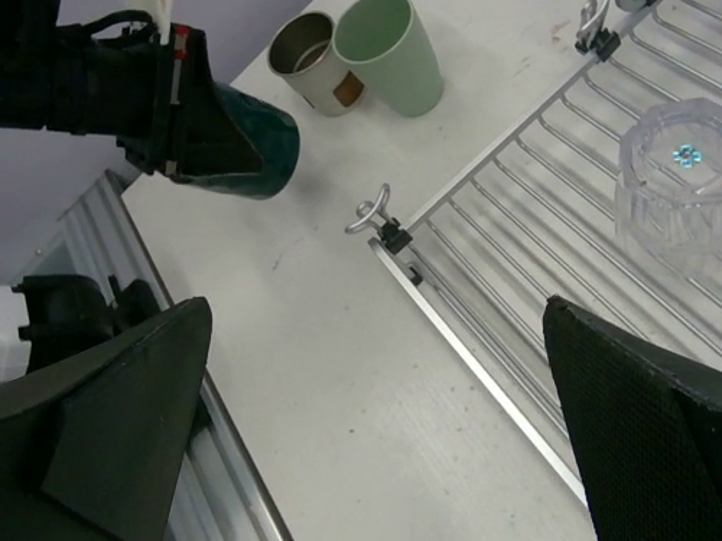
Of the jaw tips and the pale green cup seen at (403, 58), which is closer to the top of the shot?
the pale green cup seen at (403, 58)

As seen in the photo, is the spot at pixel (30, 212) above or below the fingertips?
above

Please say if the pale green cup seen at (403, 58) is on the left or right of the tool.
right

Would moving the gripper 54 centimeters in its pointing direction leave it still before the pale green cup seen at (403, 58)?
no

